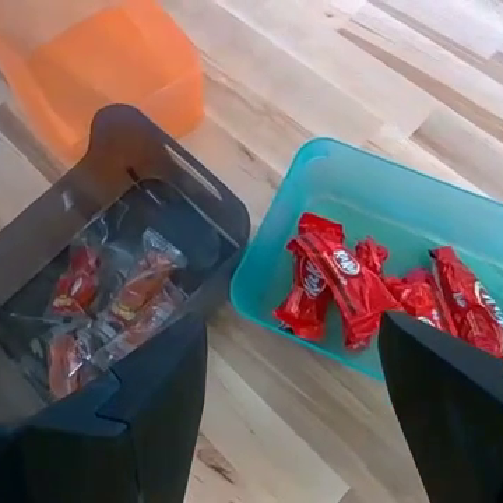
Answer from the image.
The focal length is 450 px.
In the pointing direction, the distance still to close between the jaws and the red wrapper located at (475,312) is 16.3 cm.
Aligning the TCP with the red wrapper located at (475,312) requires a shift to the right.
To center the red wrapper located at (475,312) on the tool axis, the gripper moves 12.8 cm to the right and 8.1 cm down.
